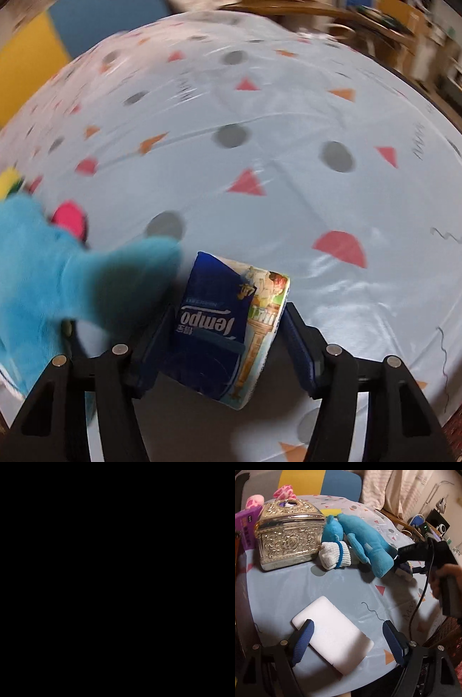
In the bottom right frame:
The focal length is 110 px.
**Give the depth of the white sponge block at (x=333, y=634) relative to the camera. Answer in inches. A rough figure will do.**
5

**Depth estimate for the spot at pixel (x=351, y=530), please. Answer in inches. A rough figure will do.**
9

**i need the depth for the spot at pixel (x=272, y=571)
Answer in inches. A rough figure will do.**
7

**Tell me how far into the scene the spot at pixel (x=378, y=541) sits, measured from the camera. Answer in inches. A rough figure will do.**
9

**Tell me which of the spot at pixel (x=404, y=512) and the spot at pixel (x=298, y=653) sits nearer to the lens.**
spot at pixel (x=298, y=653)

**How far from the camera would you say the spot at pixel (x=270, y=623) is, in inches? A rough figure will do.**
5

